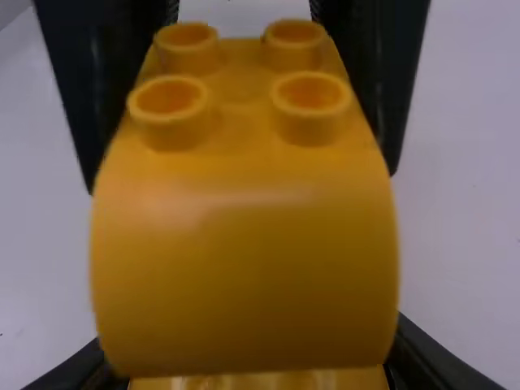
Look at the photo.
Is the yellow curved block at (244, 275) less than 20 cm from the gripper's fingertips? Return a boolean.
True

